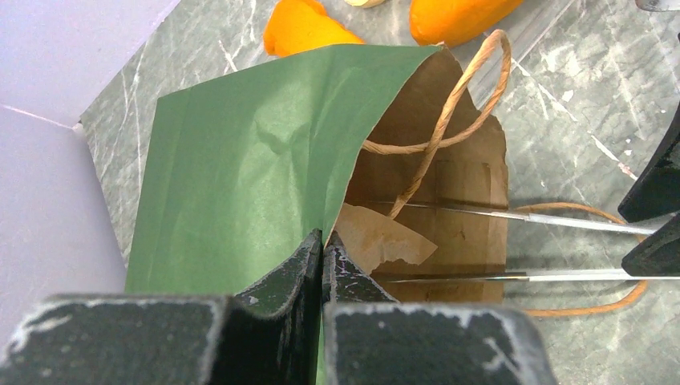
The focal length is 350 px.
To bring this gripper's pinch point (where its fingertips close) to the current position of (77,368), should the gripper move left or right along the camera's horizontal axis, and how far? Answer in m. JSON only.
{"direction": "left", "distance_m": 0.017}

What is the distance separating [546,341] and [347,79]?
9.39 inches

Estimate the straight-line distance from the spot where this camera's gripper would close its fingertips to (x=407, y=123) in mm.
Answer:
75

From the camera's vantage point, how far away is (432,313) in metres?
0.03

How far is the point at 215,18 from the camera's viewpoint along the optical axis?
46.2 cm

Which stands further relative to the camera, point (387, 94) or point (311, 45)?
point (311, 45)

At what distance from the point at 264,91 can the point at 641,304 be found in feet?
0.95

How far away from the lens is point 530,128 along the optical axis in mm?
280

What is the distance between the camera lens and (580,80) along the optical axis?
0.886 feet

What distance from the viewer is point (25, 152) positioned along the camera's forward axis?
0.49 metres

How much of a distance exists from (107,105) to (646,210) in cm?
66.4

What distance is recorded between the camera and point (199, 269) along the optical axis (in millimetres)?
228

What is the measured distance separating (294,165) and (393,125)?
55mm

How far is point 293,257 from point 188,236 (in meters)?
0.16

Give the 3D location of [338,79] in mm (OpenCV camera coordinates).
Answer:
(0, -58, 173)

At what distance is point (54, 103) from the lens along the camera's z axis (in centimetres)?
54.3

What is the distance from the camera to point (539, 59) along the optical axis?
285 mm

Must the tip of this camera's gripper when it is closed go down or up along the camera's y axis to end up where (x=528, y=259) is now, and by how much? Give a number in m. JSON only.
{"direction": "down", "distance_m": 0.033}

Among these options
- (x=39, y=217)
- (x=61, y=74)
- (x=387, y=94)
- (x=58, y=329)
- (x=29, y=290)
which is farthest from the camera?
(x=61, y=74)

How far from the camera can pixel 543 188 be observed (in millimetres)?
270

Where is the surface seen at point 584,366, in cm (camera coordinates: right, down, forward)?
(17.4, 12.1, 24.2)

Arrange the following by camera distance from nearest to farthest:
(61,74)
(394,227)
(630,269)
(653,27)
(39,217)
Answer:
1. (394,227)
2. (630,269)
3. (653,27)
4. (39,217)
5. (61,74)

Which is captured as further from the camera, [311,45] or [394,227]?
[311,45]

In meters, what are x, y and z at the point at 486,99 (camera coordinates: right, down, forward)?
(0.128, -0.082, 0.298)

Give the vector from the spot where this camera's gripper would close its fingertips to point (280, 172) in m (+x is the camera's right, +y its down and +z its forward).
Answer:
(-0.026, -0.030, 0.041)

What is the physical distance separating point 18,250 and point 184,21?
1.180 feet
